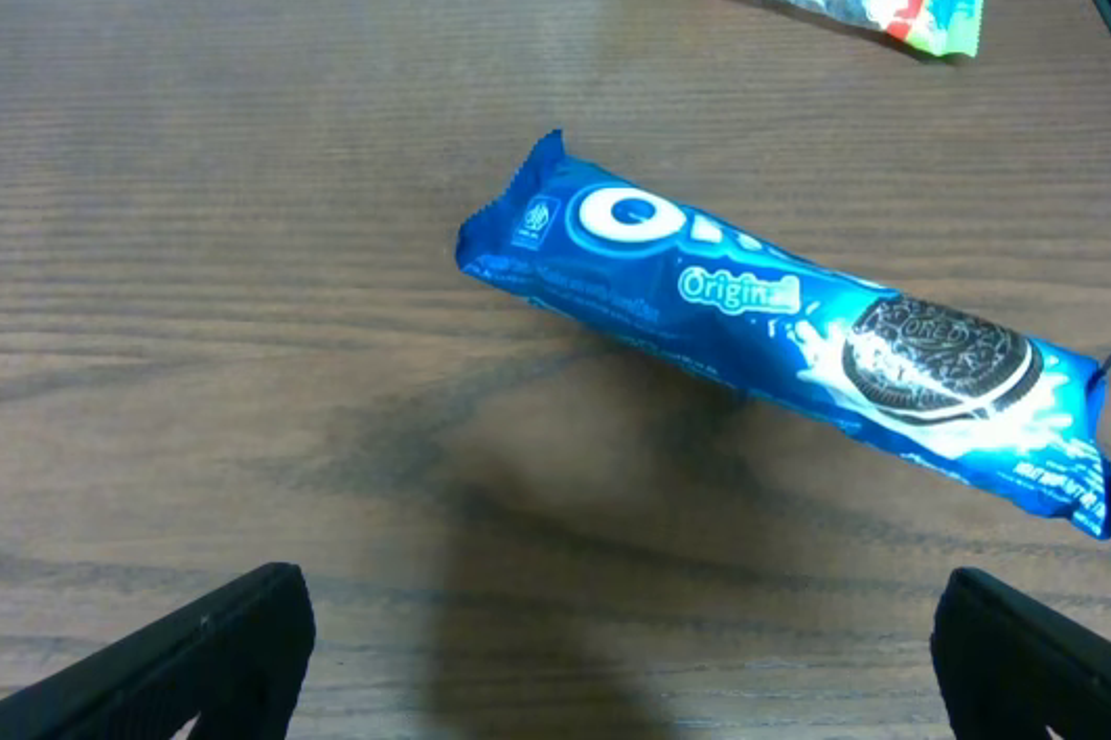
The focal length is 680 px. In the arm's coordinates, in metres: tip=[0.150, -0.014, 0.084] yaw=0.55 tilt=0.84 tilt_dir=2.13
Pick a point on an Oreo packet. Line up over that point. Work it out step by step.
Oreo packet: at (967, 396)
Spot straight below the gripper: (617, 623)
Error right in the picture: about 0.086 m
Error up in the picture: about 0.052 m
Picture right, in the arm's axes = (cos(yaw), sin(yaw)) = (cos(0.55), sin(0.55)) = (0.853, 0.523)
Picture up, in the arm's axes = (-sin(yaw), cos(yaw)) = (-0.523, 0.853)
Move = error right * picture right + error up * picture up = 0.086 * (0.853, 0.523) + 0.052 * (-0.523, 0.853) = (0.046, 0.089) m
New position = tip + move = (0.150, -0.014) + (0.046, 0.089) = (0.196, 0.075) m
Distance to move = sqrt(0.046^2 + 0.089^2) = 0.100 m
Lined up before the move (within 0.02 m)? 0.100 >= 0.02, so no
